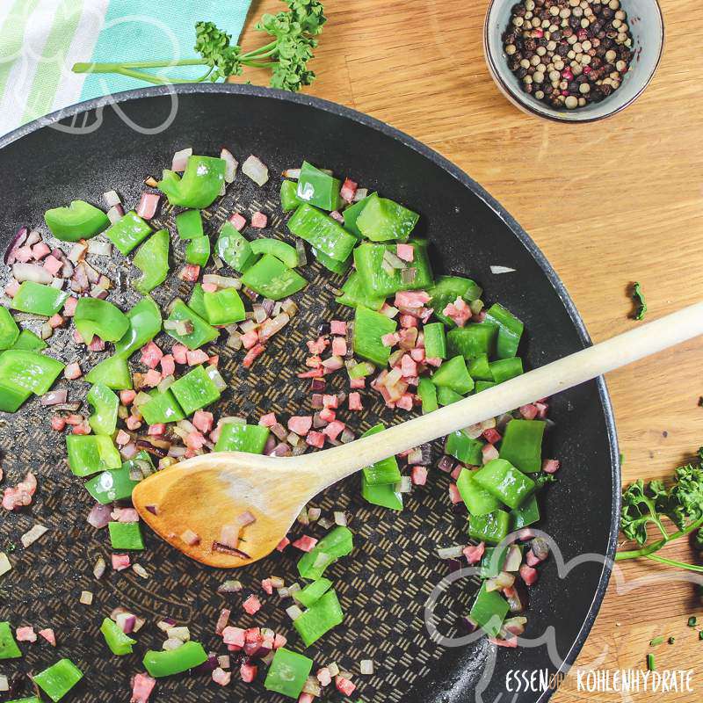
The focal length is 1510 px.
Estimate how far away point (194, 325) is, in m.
0.575
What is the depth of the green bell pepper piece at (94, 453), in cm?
57.1
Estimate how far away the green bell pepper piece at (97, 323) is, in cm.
57.2
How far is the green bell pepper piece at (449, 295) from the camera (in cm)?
57.7
